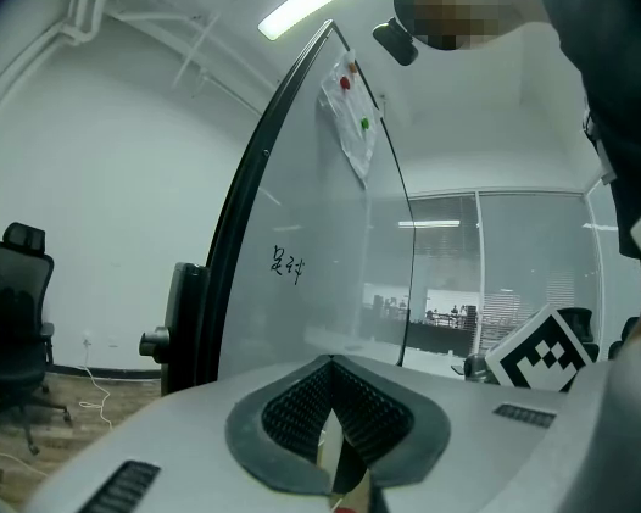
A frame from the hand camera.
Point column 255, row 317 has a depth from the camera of 6.0 inches.
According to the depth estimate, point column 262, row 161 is 6.1 inches from the camera.
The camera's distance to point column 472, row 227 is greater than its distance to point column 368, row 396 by 55.2 inches.
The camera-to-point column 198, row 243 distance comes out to 68.1 inches.
